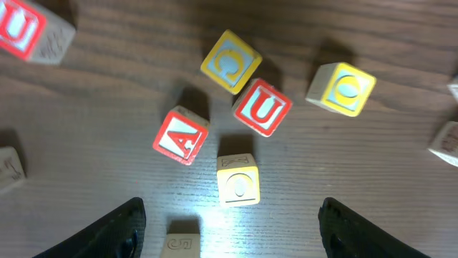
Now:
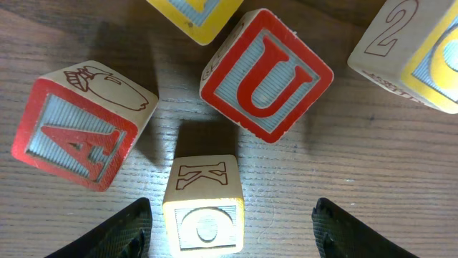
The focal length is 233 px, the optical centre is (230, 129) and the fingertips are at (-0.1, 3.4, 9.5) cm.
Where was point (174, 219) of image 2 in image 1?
[222, 181]
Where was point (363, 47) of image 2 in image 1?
[310, 90]
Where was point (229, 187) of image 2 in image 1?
[249, 164]
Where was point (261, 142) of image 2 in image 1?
[266, 145]
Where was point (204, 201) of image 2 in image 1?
[237, 169]
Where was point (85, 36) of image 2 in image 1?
[176, 95]
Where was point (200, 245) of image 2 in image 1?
[236, 198]
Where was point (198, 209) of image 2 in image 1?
[234, 175]
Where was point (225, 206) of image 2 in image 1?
[248, 172]
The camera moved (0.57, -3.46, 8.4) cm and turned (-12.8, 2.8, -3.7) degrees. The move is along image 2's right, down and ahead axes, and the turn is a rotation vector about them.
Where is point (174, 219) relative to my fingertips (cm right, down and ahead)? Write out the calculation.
In image 1: (222, 181)
Lens distortion: small
Corrected for the turn = (222, 181) rotated by (12.8, -2.8, 3.7) degrees = (209, 127)
Disparity in y = 127 - 219 = -92 px
Pixels from centre = 127 - 129 = -2 px
Depth = (focal length * move down - pixels from centre * move ahead) / disparity = (233 * (-3.46) - (-2) * 8.4) / (-92) = (-806.18 - (-16.8)) / (-92) = -789.38 / (-92) = 8.6 cm
Right of the camera = (x - centre x) * depth / focal length = (174 - 230) * 8.6 / 233 = -2.1 cm
Down from the camera = (y - centre y) * depth / focal length = (219 - 129) * 8.6 / 233 = 3.3 cm
Offset = (right, down, depth) - fingertips = (-2.1, 3.3, 8.6) - (-0.1, 3.4, 9.5) = (-2.0, -0.1, -0.9) cm
Is that point where the fingertips would close? yes
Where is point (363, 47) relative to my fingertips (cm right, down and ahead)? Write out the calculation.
In image 1: (310, 90)
Lens distortion: small
Corrected for the turn = (310, 90) rotated by (12.8, -2.8, 3.7) degrees = (306, 40)
Disparity in x = 306 - 363 = -57 px
Pixels from centre = 306 - 230 = 76 px
Depth = (focal length * move right - pixels from centre * move ahead) / disparity = (233 * 0.57 - 76 * 8.4) / (-57) = (132.81 - 638.4) / (-57) = -505.59 / (-57) = 8.9 cm
Right of the camera = (x - centre x) * depth / focal length = (363 - 230) * 8.9 / 233 = 5.1 cm
Down from the camera = (y - centre y) * depth / focal length = (47 - 129) * 8.9 / 233 = -3.1 cm
Offset = (right, down, depth) - fingertips = (5.1, -3.1, 8.9) - (-0.1, 3.4, 9.5) = (5.2, -6.5, -0.6) cm
Is that point where the fingertips would close? no
